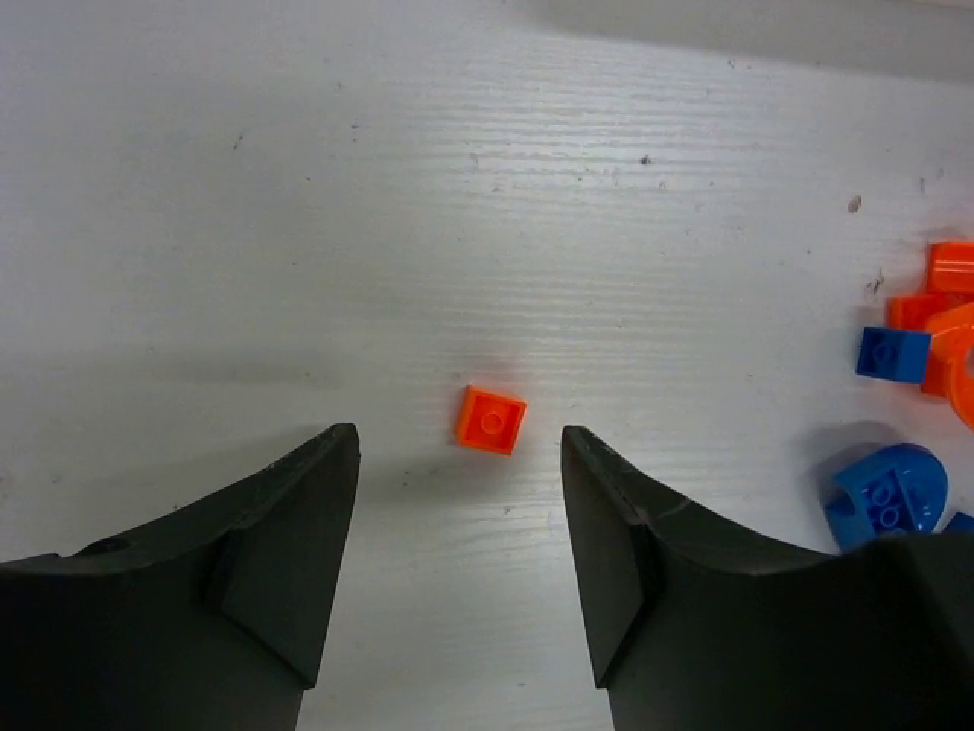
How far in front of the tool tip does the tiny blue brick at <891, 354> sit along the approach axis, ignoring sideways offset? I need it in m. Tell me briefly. Around 0.036 m forward.
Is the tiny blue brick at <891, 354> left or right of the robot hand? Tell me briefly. right
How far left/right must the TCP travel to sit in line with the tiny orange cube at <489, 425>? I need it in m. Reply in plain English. 0.005 m to the right to line up with the tiny orange cube at <489, 425>.
